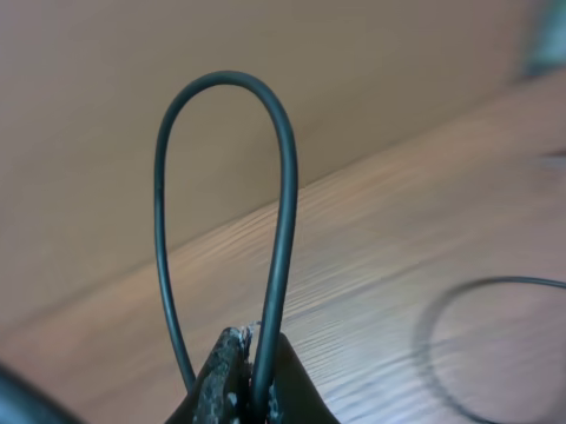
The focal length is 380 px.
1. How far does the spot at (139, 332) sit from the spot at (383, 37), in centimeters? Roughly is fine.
47
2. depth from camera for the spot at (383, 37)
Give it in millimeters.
404
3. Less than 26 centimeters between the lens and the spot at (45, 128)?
No
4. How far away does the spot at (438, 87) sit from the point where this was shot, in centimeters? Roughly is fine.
49
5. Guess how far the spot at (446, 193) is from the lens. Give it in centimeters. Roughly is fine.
47
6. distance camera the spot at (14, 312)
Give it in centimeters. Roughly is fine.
55
